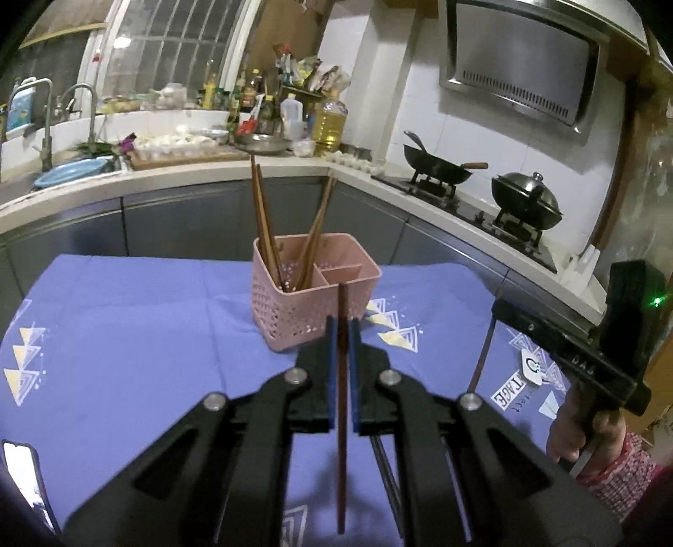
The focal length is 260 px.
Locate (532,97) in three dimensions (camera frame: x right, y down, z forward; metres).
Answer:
(0.804, -0.709, 0.687)

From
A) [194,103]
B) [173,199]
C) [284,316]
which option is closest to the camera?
[284,316]

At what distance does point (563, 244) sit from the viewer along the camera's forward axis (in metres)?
0.902

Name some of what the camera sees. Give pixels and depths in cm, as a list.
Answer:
- pink basket (295, 312): 29.6 cm

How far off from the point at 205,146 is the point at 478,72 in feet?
3.705

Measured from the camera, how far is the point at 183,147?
0.607 meters

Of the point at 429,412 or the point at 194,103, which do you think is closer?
the point at 429,412

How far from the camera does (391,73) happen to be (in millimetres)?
1093

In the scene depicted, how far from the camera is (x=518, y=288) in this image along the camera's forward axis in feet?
2.136

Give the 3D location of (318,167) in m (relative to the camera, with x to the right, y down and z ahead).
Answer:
(-0.086, -0.375, 0.931)

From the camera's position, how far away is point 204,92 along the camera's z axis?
0.893m

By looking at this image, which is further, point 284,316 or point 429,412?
point 284,316

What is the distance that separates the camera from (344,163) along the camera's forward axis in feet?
3.506

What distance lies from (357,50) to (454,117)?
618 mm

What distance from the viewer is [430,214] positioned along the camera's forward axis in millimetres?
780

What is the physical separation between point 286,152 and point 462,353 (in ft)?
3.378

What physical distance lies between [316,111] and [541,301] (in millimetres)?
1191

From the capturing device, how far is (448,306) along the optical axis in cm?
54.1
